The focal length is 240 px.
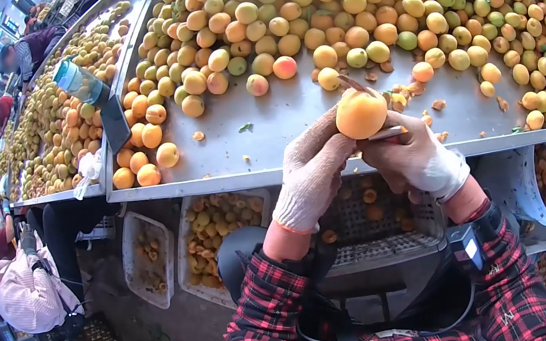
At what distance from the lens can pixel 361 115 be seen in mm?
200

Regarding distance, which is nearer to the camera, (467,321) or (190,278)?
(467,321)

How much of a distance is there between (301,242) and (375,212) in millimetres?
548

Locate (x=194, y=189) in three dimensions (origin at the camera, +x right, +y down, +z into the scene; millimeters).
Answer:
(-144, 34, 425)

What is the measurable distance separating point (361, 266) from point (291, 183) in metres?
0.343

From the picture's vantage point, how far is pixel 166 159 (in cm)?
47.8

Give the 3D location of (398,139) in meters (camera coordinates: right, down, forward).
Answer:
(0.127, -0.031, 0.223)

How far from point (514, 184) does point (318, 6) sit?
0.685m

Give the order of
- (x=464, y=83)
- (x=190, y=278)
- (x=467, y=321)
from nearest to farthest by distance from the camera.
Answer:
(x=467, y=321) < (x=464, y=83) < (x=190, y=278)

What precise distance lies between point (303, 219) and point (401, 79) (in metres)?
0.368

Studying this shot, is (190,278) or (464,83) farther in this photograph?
(190,278)

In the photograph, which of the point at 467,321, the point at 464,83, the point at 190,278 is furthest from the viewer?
the point at 190,278

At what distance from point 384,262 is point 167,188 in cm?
47.4

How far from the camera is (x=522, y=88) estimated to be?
316 mm

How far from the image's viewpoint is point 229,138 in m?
0.478

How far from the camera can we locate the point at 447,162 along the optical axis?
0.205 m

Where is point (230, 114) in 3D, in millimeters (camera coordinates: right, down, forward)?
(-92, -113, 493)

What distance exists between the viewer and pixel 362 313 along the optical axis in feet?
2.278

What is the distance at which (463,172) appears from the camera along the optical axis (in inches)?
8.12

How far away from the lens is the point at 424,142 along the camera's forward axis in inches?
8.09

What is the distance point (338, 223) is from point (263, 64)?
1.809 ft

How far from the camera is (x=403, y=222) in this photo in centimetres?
69.1
